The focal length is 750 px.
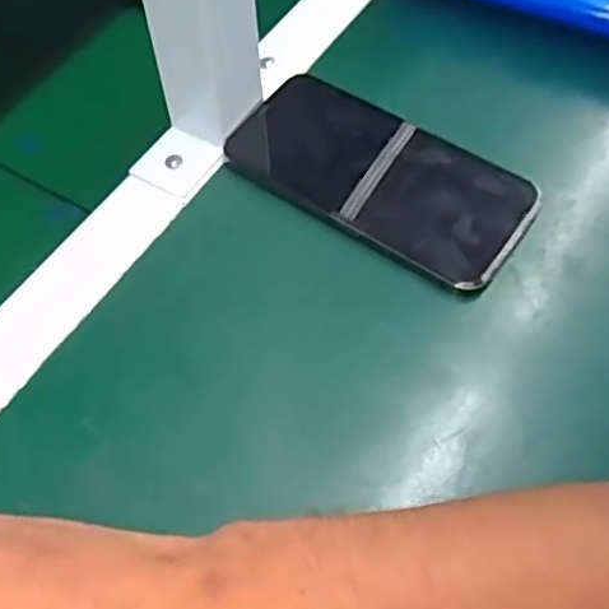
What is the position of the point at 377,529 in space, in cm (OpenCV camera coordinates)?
(2.4, 7.4, 25.1)

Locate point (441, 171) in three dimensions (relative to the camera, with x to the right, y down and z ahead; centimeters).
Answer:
(7.1, -6.9, 39.1)

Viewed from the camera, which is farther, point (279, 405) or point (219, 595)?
point (279, 405)

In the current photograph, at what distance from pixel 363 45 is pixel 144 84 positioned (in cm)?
13.4

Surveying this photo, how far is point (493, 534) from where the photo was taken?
0.801 ft

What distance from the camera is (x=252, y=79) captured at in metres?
0.40

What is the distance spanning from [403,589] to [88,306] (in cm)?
20.6

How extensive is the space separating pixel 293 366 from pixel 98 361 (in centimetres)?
9.1

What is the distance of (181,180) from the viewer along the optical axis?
15.80 inches

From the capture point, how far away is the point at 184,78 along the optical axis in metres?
0.39

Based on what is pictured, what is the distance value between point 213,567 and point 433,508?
7.7 cm

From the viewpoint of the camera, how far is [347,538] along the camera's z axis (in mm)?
247

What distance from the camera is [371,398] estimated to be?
351 mm

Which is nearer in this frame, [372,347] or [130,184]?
[372,347]

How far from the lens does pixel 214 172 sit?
15.81 inches

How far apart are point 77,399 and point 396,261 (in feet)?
0.54

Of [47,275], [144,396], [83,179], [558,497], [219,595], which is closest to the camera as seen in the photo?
[219,595]

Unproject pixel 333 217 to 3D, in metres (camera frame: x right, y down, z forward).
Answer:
(0.014, -0.044, 0.378)

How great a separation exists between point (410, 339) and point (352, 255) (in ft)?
0.17

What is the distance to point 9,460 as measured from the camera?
0.32 metres

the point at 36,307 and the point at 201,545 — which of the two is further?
the point at 36,307

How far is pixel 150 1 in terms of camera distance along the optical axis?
0.35 metres

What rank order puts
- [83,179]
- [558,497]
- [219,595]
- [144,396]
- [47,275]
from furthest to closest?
[83,179]
[47,275]
[144,396]
[558,497]
[219,595]
